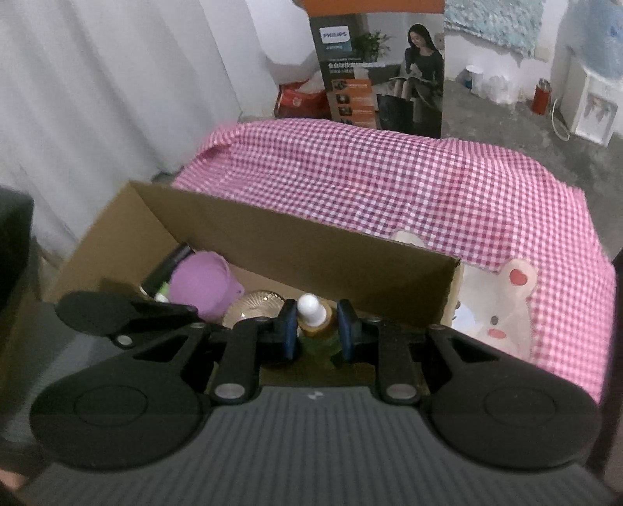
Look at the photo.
range offset the spot at x=516, y=108 behind the spot at x=390, y=37: 32.5 cm.
line length the spot at x=119, y=303 to the spot at x=186, y=99: 124.8 cm.
further back: the spot at x=389, y=24 or the spot at x=119, y=303: The spot at x=389, y=24.
the spot at x=239, y=169 range from camera: 41.6 cm.
viewer distance to the spot at x=290, y=122: 40.7 cm.
the spot at x=186, y=99 distance from viewpoint: 109.3 cm.
